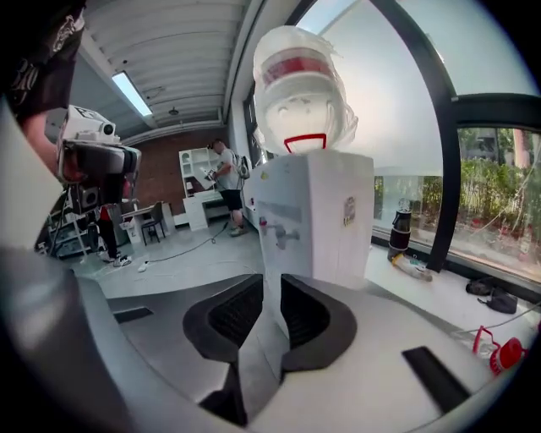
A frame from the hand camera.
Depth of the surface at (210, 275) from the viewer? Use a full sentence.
The distance between the lens and the surface at (210, 275) is 1.165 m.
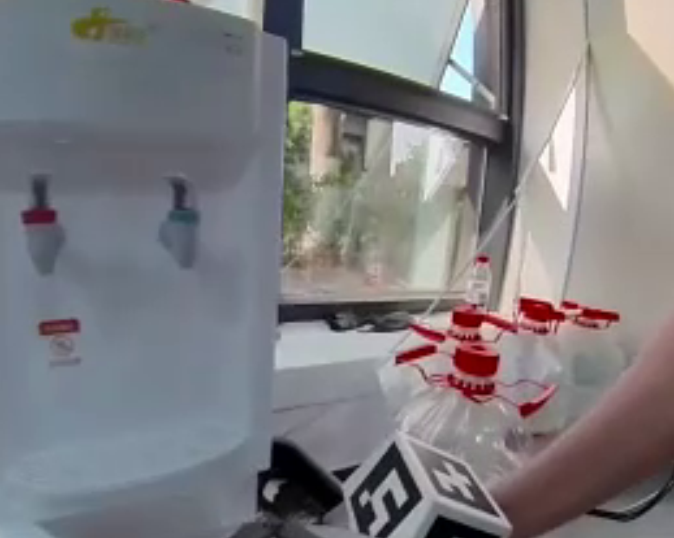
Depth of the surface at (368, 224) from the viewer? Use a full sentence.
The distance between the lens and the surface at (368, 224) is 1.286 m.
